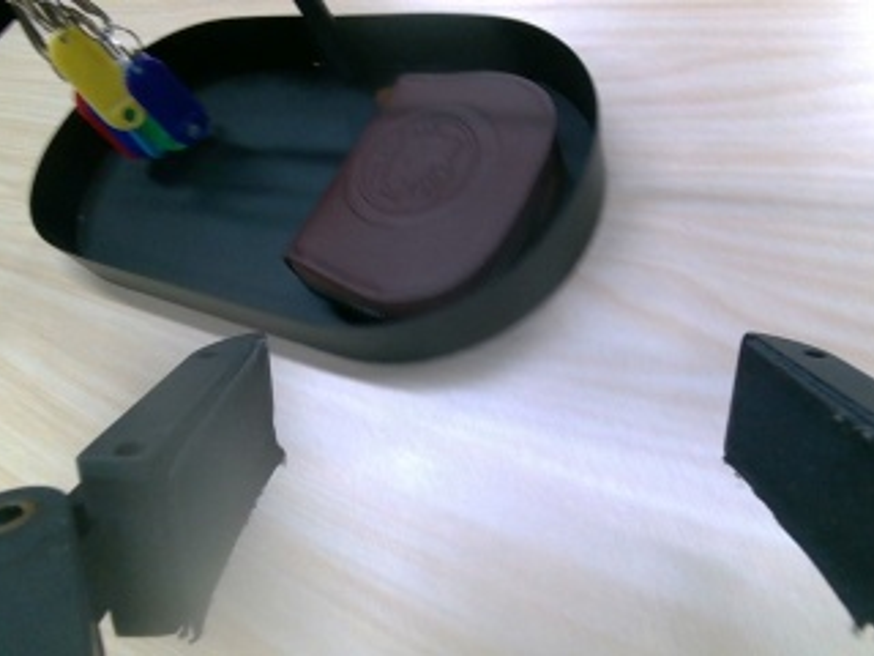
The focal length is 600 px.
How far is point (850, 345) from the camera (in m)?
0.173
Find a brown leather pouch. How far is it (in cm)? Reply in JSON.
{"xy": [441, 189], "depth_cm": 21.4}
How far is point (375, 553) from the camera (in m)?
0.187
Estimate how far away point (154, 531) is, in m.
0.065
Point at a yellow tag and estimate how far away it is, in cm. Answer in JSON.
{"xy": [88, 66], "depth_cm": 26.0}
